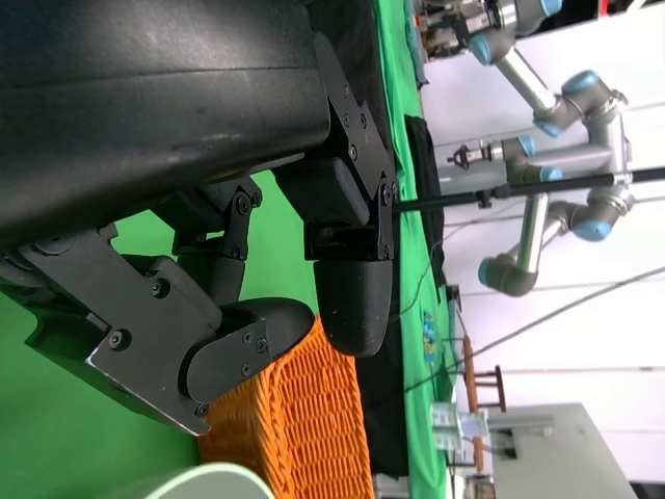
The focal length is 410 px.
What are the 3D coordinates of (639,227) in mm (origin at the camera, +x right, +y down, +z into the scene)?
(1273, -99, 1698)

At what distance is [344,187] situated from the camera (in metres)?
0.12

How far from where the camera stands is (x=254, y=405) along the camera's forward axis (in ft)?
0.85

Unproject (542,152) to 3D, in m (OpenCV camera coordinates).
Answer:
(0.749, -0.361, 1.481)

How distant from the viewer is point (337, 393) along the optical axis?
1.409ft

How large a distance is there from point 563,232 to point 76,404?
1.70 m

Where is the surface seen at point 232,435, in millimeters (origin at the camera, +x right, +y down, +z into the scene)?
(-74, 127, 277)

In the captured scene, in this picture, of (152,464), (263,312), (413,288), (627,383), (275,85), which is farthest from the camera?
(627,383)

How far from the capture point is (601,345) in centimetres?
178.7

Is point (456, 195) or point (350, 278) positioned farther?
point (456, 195)

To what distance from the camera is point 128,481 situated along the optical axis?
0.800 feet

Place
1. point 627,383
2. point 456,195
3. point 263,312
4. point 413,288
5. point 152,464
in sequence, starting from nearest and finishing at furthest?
point 263,312 → point 152,464 → point 456,195 → point 413,288 → point 627,383

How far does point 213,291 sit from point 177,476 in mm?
88

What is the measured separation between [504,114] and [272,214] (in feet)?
5.29

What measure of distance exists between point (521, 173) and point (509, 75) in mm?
349

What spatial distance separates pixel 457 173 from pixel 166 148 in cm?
162.9

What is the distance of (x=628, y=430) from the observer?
1830 mm

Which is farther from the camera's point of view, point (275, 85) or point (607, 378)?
point (607, 378)

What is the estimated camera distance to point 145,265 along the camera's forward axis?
82mm

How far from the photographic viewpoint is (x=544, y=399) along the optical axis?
1.89 metres

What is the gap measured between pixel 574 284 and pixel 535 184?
134.6 cm

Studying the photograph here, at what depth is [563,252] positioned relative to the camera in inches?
71.65

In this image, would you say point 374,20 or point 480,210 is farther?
point 480,210
